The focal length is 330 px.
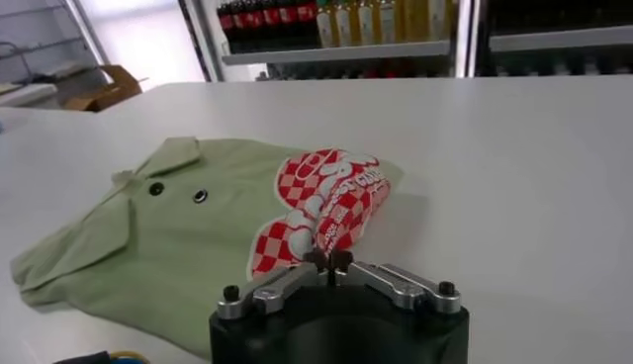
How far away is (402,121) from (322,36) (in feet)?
2.720

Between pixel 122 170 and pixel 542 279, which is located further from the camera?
pixel 122 170

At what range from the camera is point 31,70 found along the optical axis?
2.571 m

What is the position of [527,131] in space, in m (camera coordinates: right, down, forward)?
(0.224, -0.059, 0.352)

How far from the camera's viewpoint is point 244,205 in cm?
31.6

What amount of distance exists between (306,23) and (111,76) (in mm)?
2380

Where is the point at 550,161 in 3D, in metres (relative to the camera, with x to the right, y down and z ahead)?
(0.214, -0.023, 0.303)

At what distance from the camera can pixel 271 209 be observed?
30.3 centimetres

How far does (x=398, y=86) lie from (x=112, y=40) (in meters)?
2.902

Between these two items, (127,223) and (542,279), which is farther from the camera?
(127,223)

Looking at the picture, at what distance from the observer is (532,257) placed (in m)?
0.223

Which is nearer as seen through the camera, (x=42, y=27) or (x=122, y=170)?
(x=122, y=170)

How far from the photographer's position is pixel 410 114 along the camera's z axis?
43.3 centimetres

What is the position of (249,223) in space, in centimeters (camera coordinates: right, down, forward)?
(-6.3, 3.3, 29.2)

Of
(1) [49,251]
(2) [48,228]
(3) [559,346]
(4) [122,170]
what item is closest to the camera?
(3) [559,346]

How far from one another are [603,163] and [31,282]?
1.671 feet

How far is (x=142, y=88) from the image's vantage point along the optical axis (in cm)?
274.1

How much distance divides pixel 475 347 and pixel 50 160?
652 mm

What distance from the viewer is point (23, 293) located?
0.895 feet

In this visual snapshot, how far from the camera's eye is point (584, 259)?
215mm

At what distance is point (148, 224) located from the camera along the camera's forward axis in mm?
322

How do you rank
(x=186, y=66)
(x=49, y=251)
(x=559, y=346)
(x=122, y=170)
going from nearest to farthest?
(x=559, y=346)
(x=49, y=251)
(x=122, y=170)
(x=186, y=66)

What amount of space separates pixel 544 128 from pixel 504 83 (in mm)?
137
